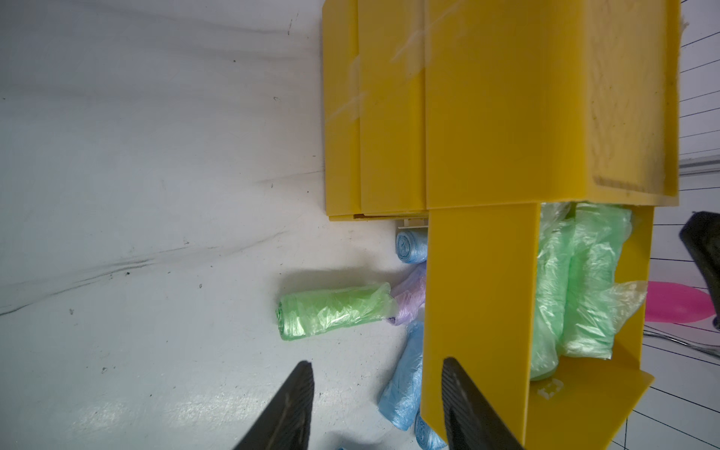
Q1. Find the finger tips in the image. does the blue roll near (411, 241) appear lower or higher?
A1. higher

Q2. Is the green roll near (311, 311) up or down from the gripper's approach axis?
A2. down

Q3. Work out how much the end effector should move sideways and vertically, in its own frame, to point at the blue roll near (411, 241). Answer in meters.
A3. right: 0.047 meters, down: 0.062 meters

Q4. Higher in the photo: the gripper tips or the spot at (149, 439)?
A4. the gripper tips

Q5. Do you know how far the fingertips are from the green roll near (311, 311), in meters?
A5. 0.150 meters

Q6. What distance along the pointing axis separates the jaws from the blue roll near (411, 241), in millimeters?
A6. 195 millimeters

